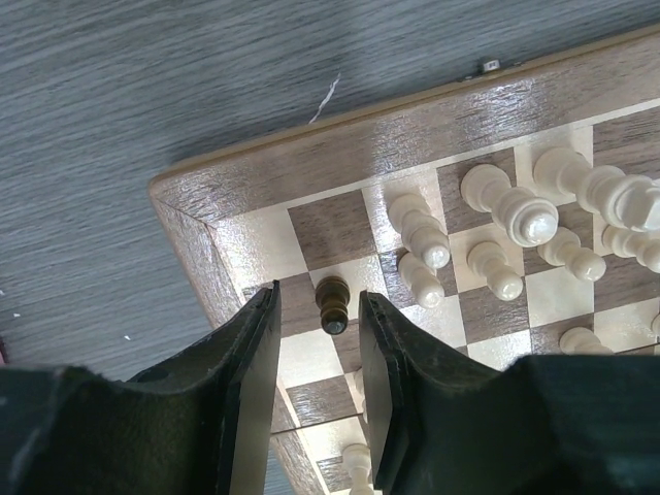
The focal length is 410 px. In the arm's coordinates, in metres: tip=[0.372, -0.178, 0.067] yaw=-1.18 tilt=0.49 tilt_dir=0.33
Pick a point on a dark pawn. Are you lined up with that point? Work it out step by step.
Dark pawn: pixel (333, 294)
Spot straight below the gripper: (320, 268)
Error right in the image: about 0.005 m
Error up in the image: about -0.006 m
Image right, in the arm's axes = (cos(yaw), sin(yaw)) = (cos(-1.18), sin(-1.18)) = (0.381, -0.925)
Image up, in the arm's axes = (-sin(yaw), cos(yaw)) = (0.925, 0.381)
Move = error right * image right + error up * image up = 0.005 * (0.381, -0.925) + (-0.006) * (0.925, 0.381) = (-0.004, -0.007) m
New position = tip + move = (0.372, -0.178) + (-0.004, -0.007) = (0.368, -0.185) m
Distance to move = sqrt((-0.004)^2 + (-0.007)^2) = 0.008 m
Lined up (within 0.02 m)? 0.008 < 0.02, so yes
